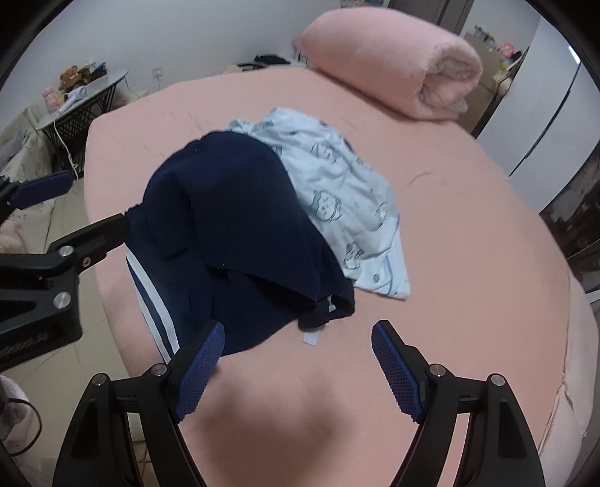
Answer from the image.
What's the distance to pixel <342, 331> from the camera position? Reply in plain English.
Approximately 23.4 cm.
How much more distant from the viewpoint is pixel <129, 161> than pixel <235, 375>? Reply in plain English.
Something like 10.6 cm.
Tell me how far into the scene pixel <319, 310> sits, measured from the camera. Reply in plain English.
Looks like 21.6 cm.
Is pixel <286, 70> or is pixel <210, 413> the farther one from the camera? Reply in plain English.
Probably pixel <286, 70>.
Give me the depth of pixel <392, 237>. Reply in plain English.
Estimated at 28.5 cm.
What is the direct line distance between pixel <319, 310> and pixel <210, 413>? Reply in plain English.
That's roughly 15.1 cm.
